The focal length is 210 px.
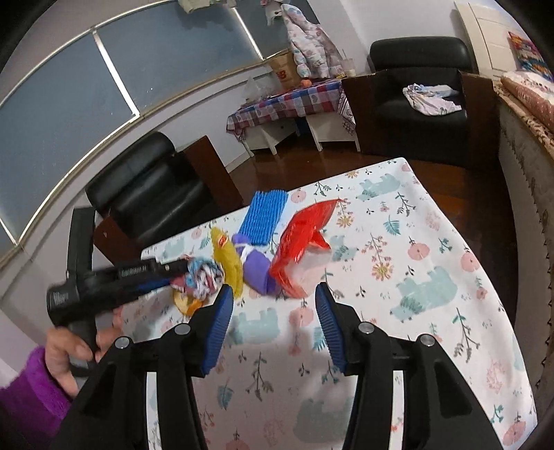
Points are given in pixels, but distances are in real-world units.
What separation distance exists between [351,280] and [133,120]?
1951 millimetres

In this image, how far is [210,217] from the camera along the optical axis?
1291mm

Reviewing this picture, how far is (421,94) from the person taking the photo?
2.550 ft

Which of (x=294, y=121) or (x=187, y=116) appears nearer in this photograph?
(x=187, y=116)

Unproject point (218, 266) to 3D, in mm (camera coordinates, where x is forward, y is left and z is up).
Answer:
(238, 66, -36)

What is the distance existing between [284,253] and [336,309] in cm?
7.3

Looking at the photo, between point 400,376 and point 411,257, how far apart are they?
0.368 ft

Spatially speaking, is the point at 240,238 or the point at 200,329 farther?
the point at 240,238

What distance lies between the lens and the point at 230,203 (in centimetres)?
136.7

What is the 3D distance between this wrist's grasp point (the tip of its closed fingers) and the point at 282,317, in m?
0.077

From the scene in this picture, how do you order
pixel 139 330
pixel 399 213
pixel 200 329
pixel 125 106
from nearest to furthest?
pixel 200 329, pixel 399 213, pixel 139 330, pixel 125 106

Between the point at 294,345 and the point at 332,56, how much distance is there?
1.952 meters

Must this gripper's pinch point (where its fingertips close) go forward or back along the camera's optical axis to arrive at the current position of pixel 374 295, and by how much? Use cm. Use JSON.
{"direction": "forward", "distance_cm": 4.0}

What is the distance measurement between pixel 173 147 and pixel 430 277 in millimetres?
1791

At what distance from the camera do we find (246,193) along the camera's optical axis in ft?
5.201

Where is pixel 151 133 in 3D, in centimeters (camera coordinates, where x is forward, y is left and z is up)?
(140.0, 103.3, 84.5)

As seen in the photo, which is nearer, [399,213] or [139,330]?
[399,213]

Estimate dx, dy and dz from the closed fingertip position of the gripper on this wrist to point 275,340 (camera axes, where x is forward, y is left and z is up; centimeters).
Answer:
(4.8, 0.2, -5.9)

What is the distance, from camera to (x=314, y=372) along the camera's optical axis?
14.2 cm

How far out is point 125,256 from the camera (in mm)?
963

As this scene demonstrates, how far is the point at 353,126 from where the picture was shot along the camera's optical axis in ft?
3.825

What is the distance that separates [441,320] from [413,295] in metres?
0.035

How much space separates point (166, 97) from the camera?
142.2 cm

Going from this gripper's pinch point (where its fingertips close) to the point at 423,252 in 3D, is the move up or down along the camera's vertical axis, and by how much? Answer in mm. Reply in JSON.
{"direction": "up", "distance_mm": 20}

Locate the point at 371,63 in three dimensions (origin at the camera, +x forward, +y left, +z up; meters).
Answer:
(1.156, -0.759, 1.363)

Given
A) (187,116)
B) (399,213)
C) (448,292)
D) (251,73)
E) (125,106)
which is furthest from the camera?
(251,73)

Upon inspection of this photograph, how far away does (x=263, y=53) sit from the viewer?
183.0 cm
